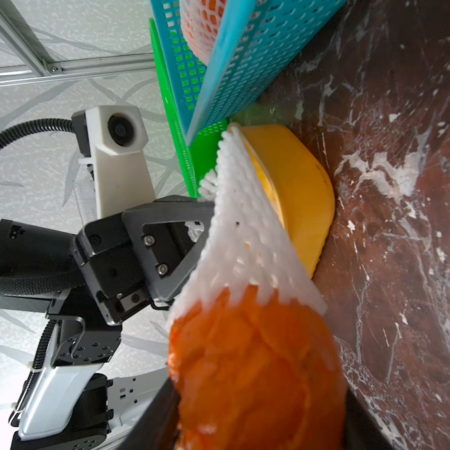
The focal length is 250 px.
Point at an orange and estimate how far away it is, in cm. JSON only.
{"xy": [254, 364], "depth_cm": 6.5}
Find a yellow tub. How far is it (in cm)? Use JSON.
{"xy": [292, 175], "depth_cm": 22.2}
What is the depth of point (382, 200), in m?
0.19
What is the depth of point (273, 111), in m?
0.32
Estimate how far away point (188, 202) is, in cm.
16.2
